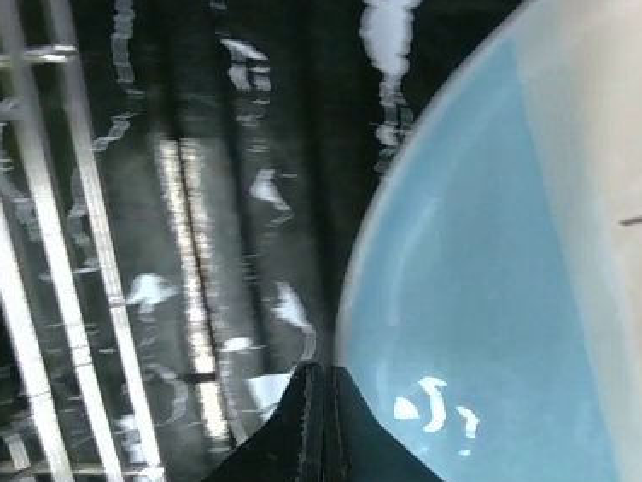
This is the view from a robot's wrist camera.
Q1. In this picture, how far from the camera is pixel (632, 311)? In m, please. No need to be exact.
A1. 0.16 m

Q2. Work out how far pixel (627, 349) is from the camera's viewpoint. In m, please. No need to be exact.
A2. 0.16 m

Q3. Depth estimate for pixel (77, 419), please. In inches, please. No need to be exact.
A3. 8 in

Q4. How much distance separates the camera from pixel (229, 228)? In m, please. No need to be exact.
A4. 0.19 m

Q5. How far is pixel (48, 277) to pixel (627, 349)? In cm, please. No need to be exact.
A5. 16 cm

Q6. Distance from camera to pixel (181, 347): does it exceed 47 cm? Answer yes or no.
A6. no

